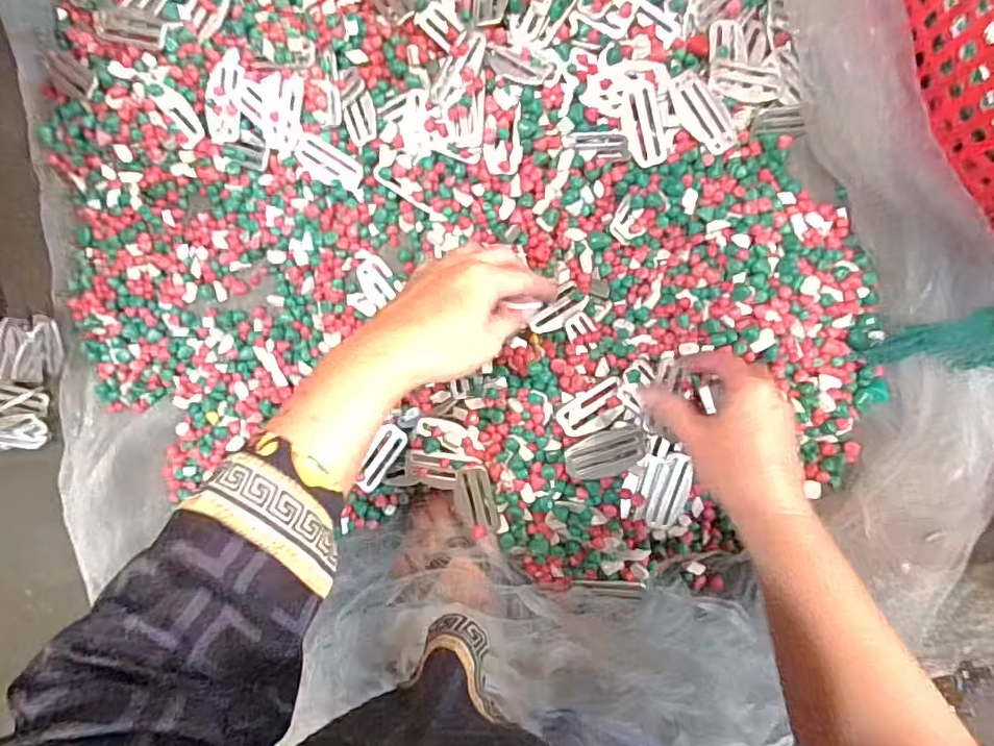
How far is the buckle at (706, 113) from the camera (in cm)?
43.8
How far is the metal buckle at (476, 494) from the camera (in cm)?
44.4
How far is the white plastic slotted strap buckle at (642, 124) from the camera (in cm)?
44.4
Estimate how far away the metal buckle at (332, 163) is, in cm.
48.2
